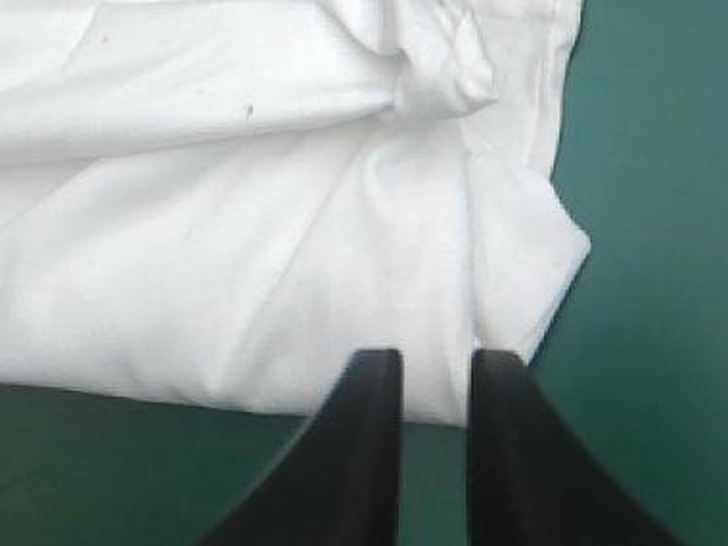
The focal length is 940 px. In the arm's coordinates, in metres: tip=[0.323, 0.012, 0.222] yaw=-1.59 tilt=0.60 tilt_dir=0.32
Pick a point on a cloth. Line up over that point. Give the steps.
Cloth: pixel (138, 156)
Going straight down, the gripper lands at: (537, 387)
Error right in the picture ~ -0.121 m
Error up in the picture ~ 0.067 m
Picture right, in the arm's axes = (cos(yaw), sin(yaw)) = (cos(-1.59), sin(-1.59)) = (-0.019, -1.000)
Picture up, in the arm's axes = (-sin(yaw), cos(yaw)) = (1.000, -0.019)
Move = error right * picture right + error up * picture up = -0.121 * (-0.019, -1.000) + 0.067 * (1.000, -0.019) = (0.069, 0.120) m
Goal = tip + move = (0.323, 0.012) + (0.069, 0.120) = (0.392, 0.132) m
Distance to move = sqrt(0.069**2 + 0.120**2) = 0.138 m
Lined up to begin with (within 0.02 m)? 0.138 >= 0.02, so no
